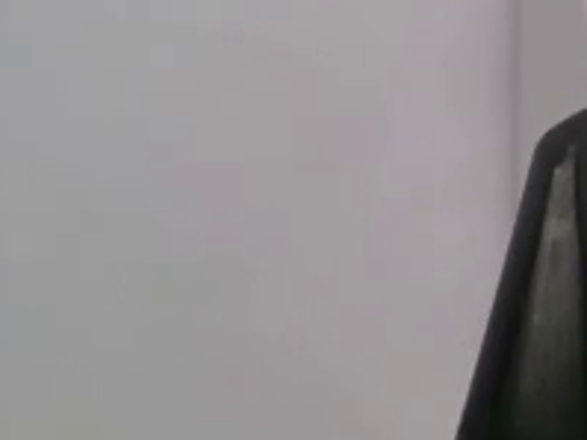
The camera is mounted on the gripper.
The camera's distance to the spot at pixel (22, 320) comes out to seventy-two centimetres.
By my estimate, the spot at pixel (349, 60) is fifty-five centimetres from the camera.
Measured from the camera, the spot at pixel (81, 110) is fifty-nine centimetres away.
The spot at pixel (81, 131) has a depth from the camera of sixty centimetres.
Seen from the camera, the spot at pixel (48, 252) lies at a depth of sixty-seven centimetres.
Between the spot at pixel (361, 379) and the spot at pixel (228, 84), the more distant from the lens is the spot at pixel (361, 379).
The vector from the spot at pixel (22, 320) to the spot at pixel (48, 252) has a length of seven centimetres.
